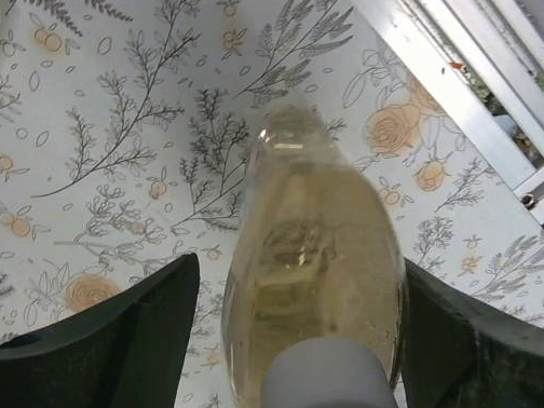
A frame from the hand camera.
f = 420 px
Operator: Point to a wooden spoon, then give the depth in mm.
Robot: no wooden spoon in view
